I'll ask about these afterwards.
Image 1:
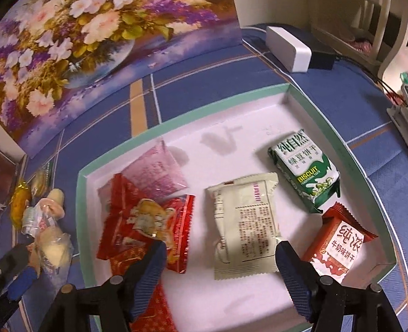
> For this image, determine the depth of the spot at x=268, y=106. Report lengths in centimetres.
Roughly 21.4cm.
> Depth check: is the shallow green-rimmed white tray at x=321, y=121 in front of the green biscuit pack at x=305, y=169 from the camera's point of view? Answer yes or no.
No.
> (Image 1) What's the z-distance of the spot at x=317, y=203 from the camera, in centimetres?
Roughly 13.6cm.
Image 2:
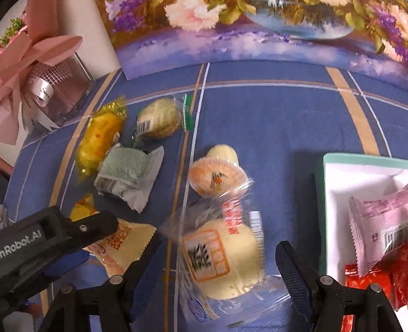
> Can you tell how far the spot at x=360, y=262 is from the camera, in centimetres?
Roughly 8.8cm.
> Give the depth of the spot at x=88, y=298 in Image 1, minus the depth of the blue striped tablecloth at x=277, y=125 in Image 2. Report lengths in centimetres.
-13.0cm.
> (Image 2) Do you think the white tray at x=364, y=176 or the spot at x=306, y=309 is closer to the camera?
The spot at x=306, y=309.
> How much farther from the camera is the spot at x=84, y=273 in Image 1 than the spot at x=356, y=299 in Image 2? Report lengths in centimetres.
9.7cm.
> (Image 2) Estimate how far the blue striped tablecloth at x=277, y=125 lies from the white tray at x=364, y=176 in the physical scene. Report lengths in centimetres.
Roughly 10.7cm.
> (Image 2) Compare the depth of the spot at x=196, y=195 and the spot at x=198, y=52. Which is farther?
The spot at x=198, y=52.
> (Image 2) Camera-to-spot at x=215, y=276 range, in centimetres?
Roughly 9.1cm.
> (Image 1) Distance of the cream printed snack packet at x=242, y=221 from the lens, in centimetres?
Roughly 13.5cm.
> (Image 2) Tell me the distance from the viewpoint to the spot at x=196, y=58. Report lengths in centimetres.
Roughly 26.8cm.
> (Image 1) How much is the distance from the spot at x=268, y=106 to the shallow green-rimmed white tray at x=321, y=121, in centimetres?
Roughly 7.0cm.
